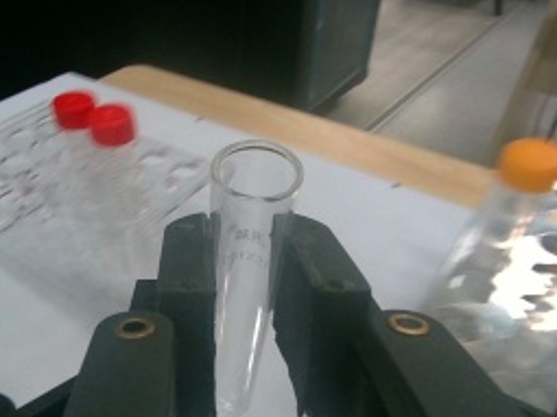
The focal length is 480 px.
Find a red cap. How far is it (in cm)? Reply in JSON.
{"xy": [112, 116], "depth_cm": 20.6}
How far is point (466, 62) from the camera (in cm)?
228.6
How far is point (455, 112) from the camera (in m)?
1.93
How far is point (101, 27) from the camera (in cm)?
125.6
